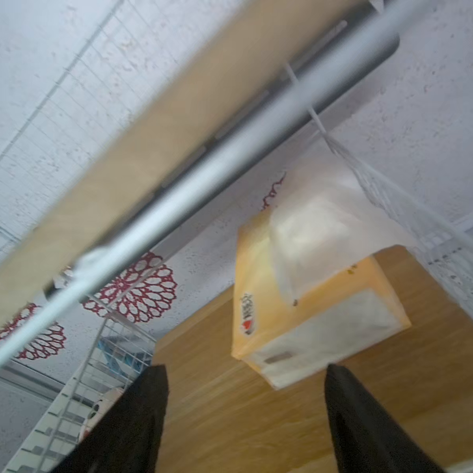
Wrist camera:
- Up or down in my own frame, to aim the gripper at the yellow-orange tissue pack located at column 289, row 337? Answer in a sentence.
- Shift down.
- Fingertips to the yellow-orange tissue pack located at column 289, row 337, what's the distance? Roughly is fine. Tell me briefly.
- 6 cm.
